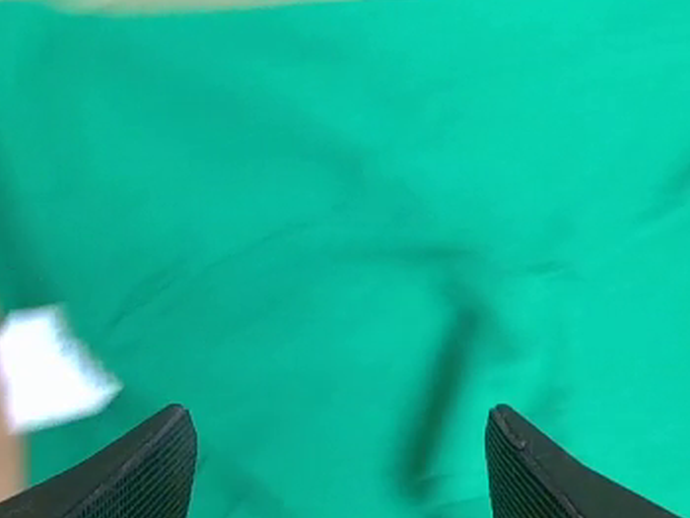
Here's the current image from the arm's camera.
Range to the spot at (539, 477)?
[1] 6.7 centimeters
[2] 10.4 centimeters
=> 2
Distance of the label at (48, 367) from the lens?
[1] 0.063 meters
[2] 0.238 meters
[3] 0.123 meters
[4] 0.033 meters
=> 2
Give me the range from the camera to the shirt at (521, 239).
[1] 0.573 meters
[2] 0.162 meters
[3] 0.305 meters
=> 3
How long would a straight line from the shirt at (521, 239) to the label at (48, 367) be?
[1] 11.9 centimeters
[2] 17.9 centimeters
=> 2
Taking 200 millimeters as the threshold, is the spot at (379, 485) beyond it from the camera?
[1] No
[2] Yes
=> 2
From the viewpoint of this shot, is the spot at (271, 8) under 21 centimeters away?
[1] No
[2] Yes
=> 1
